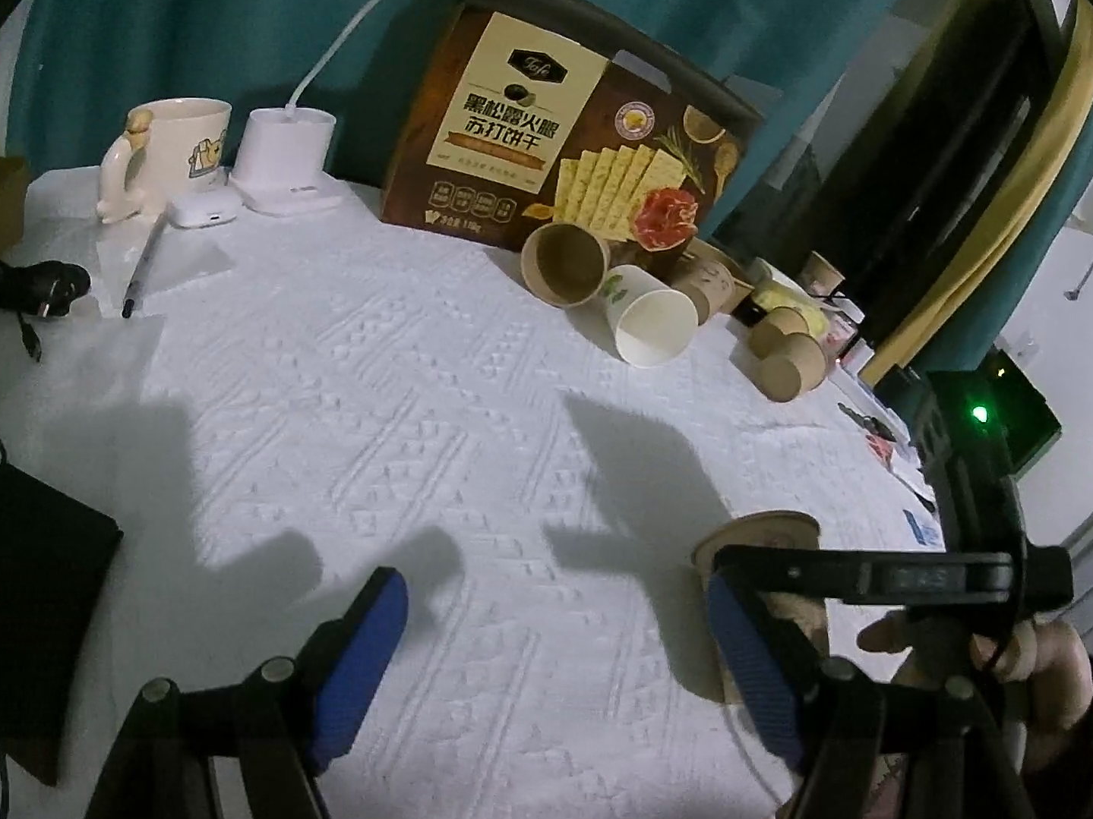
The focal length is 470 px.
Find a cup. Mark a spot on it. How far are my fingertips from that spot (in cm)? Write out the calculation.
Where the fingertips would meet: pixel (554, 571), depth ≈ 13.1 cm
Cup: pixel (651, 319), depth ≈ 36.3 cm
Forward = object depth - fingertip depth = 36.3 - 13.1 = 23.2 cm
Right of the fingertips ≈ 7.8 cm
Down from the fingertips ≈ -14.0 cm
Total distance = √(forward² + right² + down²) = √(23.2² + 7.8² + (-14.0)²) = 28.2 cm
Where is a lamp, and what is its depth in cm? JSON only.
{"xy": [279, 175], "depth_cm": 30.2}
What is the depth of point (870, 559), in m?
0.137
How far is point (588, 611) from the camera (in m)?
0.205
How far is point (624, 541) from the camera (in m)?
0.244
